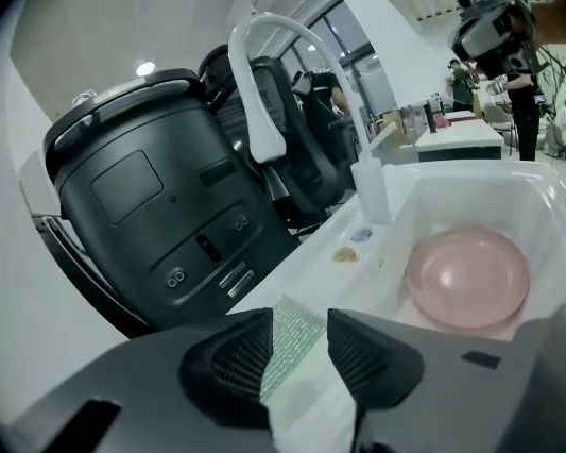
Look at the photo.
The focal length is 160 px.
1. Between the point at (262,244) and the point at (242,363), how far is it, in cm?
Estimated: 44.1 centimeters.
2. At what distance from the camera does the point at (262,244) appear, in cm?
I'd estimate 50.8 centimeters.
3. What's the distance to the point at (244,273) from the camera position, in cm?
It's 45.8 centimeters away.
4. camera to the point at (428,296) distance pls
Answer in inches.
Somewhere near 8.6 inches.
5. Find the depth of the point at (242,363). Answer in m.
Close to 0.069 meters.
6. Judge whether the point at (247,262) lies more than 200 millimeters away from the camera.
yes
